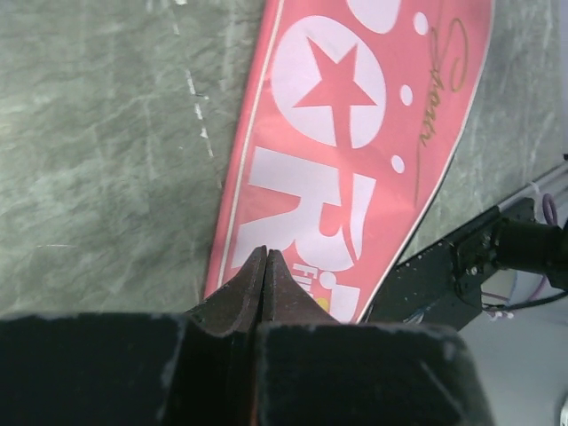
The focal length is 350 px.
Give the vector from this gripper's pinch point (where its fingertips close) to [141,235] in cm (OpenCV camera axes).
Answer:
(-8.4, -0.5, 7.1)

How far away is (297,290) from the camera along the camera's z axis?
9.7 centimetres

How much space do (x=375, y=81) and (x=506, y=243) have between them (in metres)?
0.288

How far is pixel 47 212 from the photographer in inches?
7.55

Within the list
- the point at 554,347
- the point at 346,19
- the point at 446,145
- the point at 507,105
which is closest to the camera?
the point at 346,19

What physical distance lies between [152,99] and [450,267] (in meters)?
0.365

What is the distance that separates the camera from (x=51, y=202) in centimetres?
19.2

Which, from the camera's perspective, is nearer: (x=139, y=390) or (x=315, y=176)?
(x=139, y=390)

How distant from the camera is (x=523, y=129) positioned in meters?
0.487

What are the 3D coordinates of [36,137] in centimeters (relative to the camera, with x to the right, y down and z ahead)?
(-13.3, -4.2, 18.6)

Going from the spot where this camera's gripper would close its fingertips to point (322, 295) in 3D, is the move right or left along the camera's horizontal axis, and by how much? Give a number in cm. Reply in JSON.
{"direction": "right", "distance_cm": 3.6}

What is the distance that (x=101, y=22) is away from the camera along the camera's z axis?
198 mm

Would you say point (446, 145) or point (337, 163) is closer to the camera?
point (337, 163)

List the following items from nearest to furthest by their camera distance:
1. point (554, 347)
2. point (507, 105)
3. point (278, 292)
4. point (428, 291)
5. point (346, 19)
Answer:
point (278, 292) → point (346, 19) → point (428, 291) → point (507, 105) → point (554, 347)

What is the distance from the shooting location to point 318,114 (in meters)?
0.255

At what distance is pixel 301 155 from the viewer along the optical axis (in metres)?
0.252

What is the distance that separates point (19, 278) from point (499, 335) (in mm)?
561

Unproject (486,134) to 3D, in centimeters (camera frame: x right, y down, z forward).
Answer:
(25.8, -10.2, 43.4)

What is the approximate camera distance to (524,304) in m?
0.516

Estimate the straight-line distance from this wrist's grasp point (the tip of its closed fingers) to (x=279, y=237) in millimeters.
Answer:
102

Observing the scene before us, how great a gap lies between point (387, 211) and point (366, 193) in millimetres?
28

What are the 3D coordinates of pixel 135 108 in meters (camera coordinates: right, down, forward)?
(-0.090, -0.065, 0.212)

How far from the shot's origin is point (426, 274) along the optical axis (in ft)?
1.263

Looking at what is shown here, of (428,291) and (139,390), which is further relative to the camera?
(428,291)

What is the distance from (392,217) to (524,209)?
0.317 meters

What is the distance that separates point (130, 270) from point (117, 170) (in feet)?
0.204

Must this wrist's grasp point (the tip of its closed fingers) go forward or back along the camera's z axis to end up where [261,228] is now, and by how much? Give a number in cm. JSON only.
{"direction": "forward", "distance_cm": 9.8}
